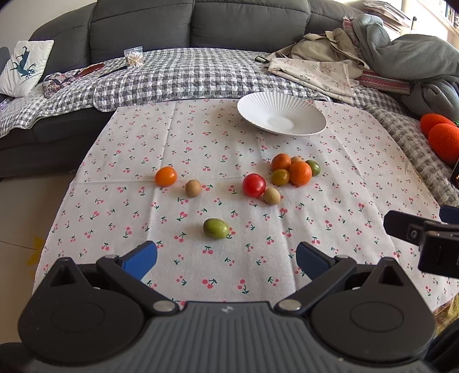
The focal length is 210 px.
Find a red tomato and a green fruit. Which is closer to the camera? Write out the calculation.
Red tomato: at (254, 184), depth ≈ 32.3 cm
Green fruit: at (215, 228), depth ≈ 27.8 cm
Compare the depths: 27.8 < 32.3
Answer: green fruit
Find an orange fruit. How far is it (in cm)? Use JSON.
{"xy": [300, 171], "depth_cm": 33.7}
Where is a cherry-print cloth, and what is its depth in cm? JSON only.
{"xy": [114, 207], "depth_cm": 31.7}
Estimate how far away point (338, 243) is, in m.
0.280
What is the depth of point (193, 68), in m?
0.573
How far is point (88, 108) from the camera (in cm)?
53.4
